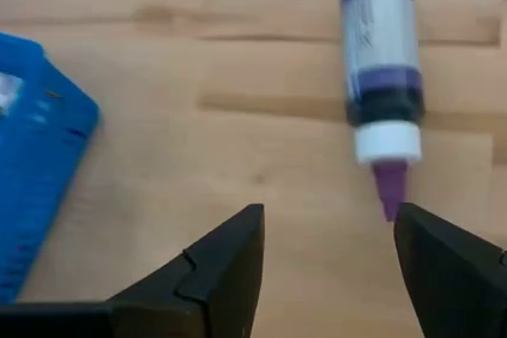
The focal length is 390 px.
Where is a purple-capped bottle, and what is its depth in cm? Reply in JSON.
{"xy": [384, 79], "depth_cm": 16.0}
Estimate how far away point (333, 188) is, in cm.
19.0
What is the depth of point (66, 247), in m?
0.23
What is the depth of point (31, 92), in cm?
19.1
